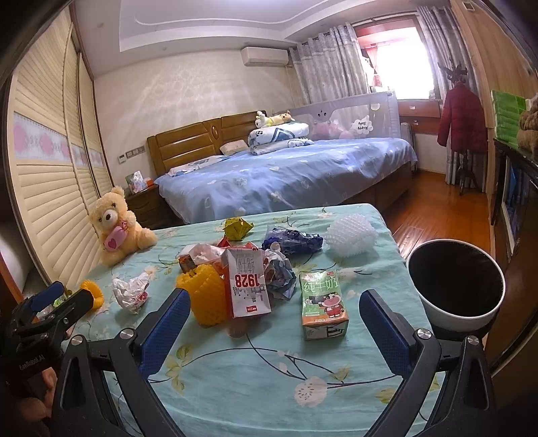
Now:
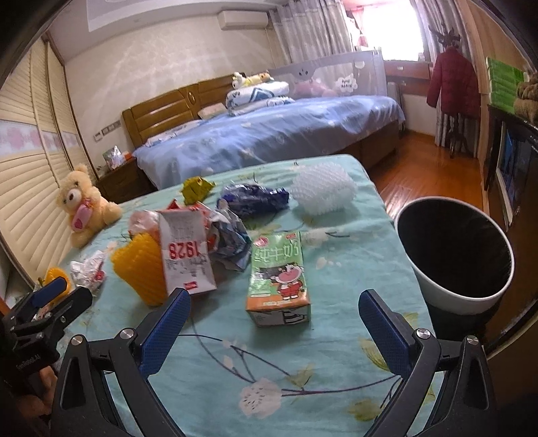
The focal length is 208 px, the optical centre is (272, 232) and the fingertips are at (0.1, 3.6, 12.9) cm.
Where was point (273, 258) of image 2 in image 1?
[318, 289]
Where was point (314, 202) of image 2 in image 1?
[345, 247]
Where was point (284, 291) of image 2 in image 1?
[330, 312]
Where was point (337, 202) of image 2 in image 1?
[362, 247]
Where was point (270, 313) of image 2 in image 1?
[318, 328]
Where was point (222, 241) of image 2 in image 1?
[274, 275]
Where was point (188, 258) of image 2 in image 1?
[250, 287]
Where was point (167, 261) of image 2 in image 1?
[233, 288]
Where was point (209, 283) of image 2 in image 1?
[266, 307]
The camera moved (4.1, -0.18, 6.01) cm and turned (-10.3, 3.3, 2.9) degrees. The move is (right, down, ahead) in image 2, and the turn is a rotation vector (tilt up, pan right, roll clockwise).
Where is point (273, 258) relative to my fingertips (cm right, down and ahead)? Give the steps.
Same point in image 1: (318, 289)
Lens distortion: too large to triangulate
Estimated depth ≈ 17.7 cm
Right of the camera = (x − centre x) × depth ÷ focal length = (273 − 272) × 17.7 ÷ 208 = 0.1 cm
Down from the camera = (y − centre y) × depth ÷ focal length = (258 − 232) × 17.7 ÷ 208 = 2.2 cm
Offset = (right, down, depth) − fingertips = (0.1, 2.2, 17.7) − (0.1, 3.6, 12.9) = (0.0, -1.4, 4.8) cm
Between the fingers? no
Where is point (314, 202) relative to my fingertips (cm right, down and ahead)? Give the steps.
Same point in image 1: (345, 247)
Lens distortion: too large to triangulate
Estimated depth ≈ 24.3 cm
Right of the camera = (x − centre x) × depth ÷ focal length = (314 − 272) × 24.3 ÷ 208 = 4.9 cm
Down from the camera = (y − centre y) × depth ÷ focal length = (202 − 232) × 24.3 ÷ 208 = -3.5 cm
Offset = (right, down, depth) − fingertips = (4.9, -3.5, 24.3) − (0.1, 3.6, 12.9) = (4.8, -7.1, 11.4) cm
Between the fingers? no
